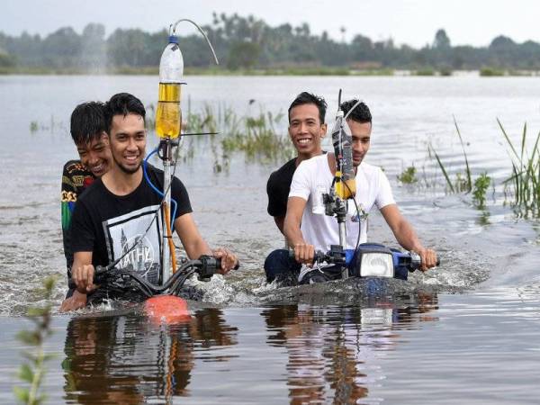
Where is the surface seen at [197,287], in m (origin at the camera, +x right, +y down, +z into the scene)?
(-0.53, 0.62, 8.80)

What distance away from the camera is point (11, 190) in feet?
62.8

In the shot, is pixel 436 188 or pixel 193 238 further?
pixel 436 188

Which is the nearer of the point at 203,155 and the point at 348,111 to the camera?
the point at 348,111

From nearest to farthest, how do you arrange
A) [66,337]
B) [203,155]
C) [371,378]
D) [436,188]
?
[371,378] → [66,337] → [436,188] → [203,155]

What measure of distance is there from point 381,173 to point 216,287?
178cm

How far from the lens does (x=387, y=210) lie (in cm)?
897

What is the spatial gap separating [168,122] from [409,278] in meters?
4.55

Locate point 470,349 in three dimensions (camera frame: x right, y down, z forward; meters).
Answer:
(1.17, 0.86, 7.01)

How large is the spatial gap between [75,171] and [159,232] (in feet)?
2.97

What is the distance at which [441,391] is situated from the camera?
5.93m

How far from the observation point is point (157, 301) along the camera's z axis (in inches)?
299

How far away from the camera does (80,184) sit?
27.2 ft

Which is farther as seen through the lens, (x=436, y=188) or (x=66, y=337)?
(x=436, y=188)

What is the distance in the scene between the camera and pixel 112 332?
25.2 ft

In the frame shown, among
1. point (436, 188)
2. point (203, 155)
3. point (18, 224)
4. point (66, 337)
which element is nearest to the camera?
point (66, 337)

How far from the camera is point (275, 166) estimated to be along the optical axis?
888 inches

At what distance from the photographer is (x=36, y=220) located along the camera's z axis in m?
15.6

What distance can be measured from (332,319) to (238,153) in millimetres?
17671

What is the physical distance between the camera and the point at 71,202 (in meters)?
8.26

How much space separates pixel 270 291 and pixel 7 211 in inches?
324

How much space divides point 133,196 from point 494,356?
251cm

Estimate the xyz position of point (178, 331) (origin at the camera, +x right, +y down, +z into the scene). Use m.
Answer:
(-0.58, 0.82, 7.60)
